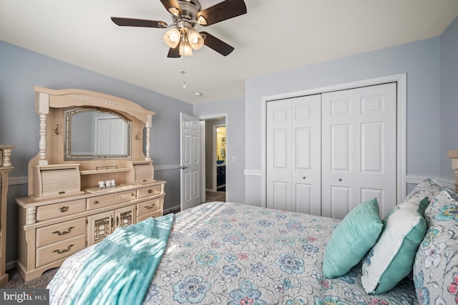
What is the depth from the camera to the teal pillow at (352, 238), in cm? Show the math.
Opposite edges: (378, 208), (322, 272)
Physical span across the view ~ 40.3 cm
Span in pixels = sqrt((378 - 322)**2 + (272 - 208)**2) = 85 px
Focal length ~ 190 px
Depth = focal length * physical span / span in pixels = 190 * 40.3 / 85 = 90.1 cm
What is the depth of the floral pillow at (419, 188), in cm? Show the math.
Opposite edges: (401, 202), (442, 185)
Physical span across the view ~ 27.1 cm
Span in pixels = sqrt((442 - 401)**2 + (202 - 185)**2) = 44 px
Depth = focal length * physical span / span in pixels = 190 * 27.1 / 44 = 117.0 cm
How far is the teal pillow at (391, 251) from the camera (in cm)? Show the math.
Opposite edges: (423, 197), (372, 294)
Physical span across the view ~ 44.1 cm
Span in pixels = sqrt((423 - 372)**2 + (294 - 197)**2) = 110 px
Depth = focal length * physical span / span in pixels = 190 * 44.1 / 110 = 76.2 cm
